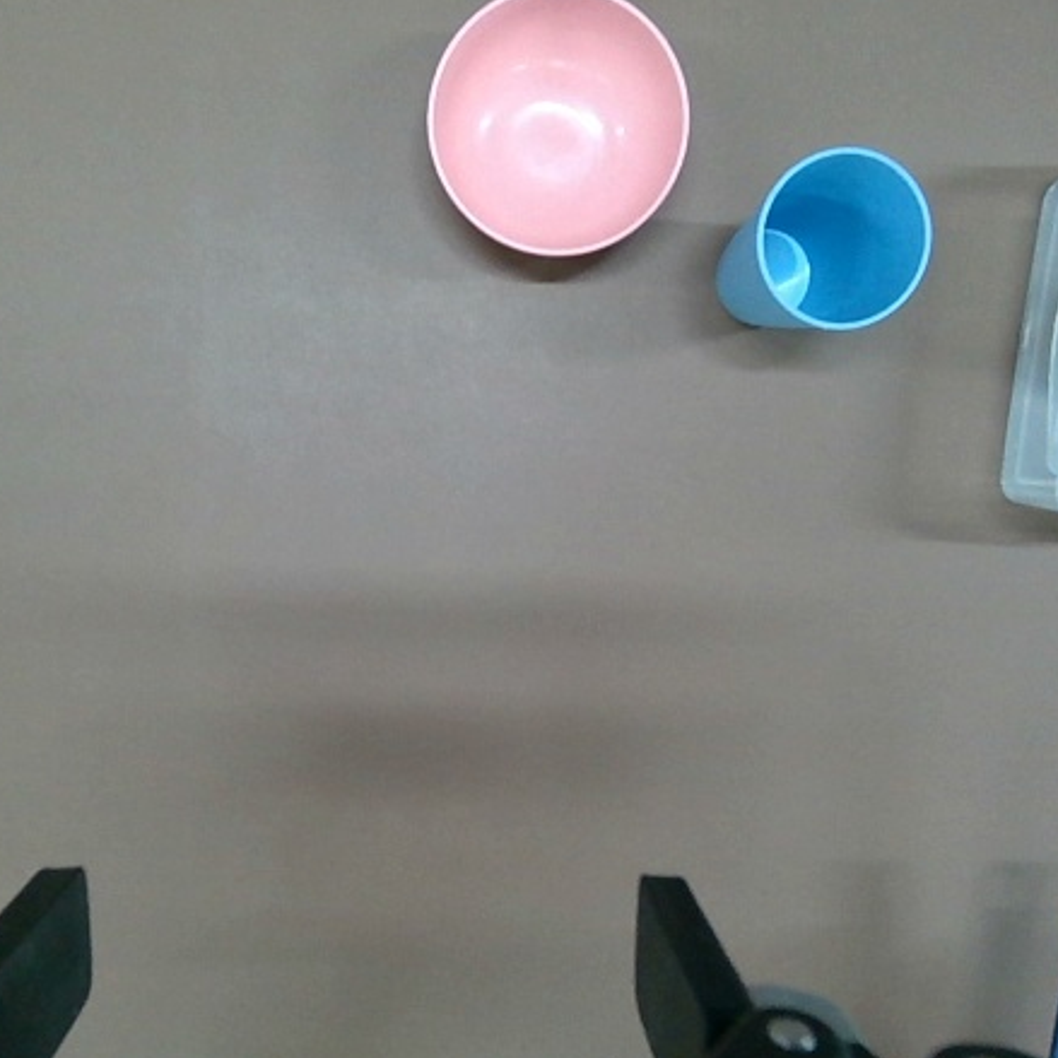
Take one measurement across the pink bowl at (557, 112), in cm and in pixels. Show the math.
Real span ~ 13.4 cm
Edges: (427, 120), (690, 120)
Span in pixels = 690 - 427 = 263 px
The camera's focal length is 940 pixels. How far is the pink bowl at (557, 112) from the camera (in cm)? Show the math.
Depth = focal length * real span / span in pixels = 940 * 13.4 / 263 = 47.9 cm
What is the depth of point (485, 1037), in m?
0.592
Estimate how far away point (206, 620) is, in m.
0.558
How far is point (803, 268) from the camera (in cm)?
53.0
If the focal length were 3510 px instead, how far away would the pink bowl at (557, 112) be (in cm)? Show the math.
Depth = focal length * real span / span in pixels = 3510 * 13.4 / 263 = 178.8 cm
